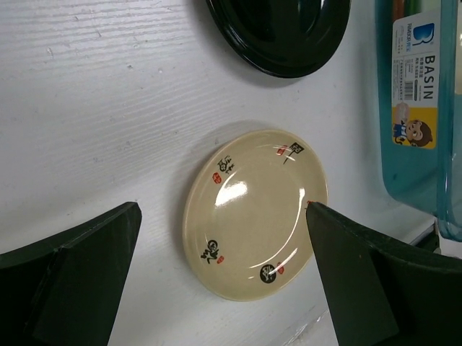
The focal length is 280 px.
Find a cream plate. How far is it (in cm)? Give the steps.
Location: (247, 244)
Opposite edges: (229, 298), (277, 130)
Size in the image = √((277 - 229)² + (298 - 130)²) = 175 px
True size ≈ 14.9 cm
Depth = focal length × true size / size in the image = 280 × 14.9 / 175 = 23.8 cm
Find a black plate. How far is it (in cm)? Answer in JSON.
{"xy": [286, 37], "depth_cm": 23.5}
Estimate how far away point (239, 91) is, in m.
0.23
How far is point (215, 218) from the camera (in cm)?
23.1
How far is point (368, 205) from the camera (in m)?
0.34
